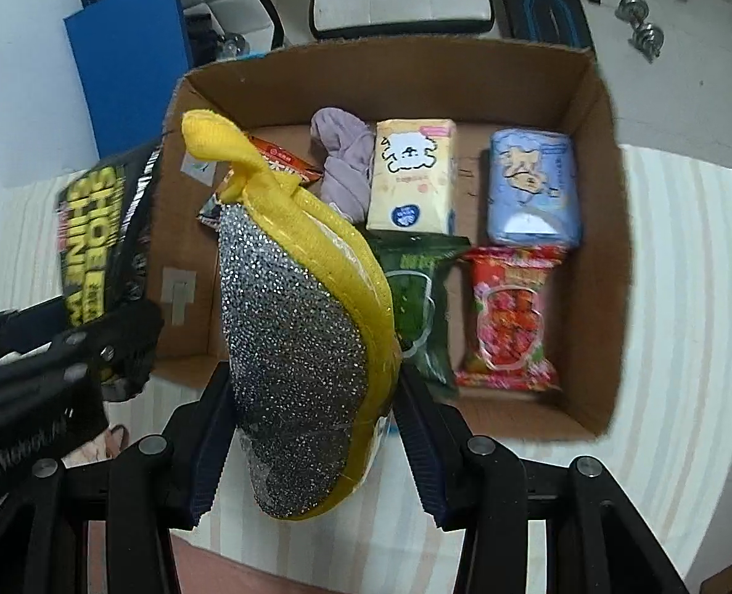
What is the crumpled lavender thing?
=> It looks like a bundled piece of cloth.
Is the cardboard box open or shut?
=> Open at the top
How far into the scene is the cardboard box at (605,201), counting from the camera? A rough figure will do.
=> 21 cm
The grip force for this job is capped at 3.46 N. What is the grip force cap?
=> 3.46 N
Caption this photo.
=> A black gripper holds a glittery silver and yellow item above a box of small packages.
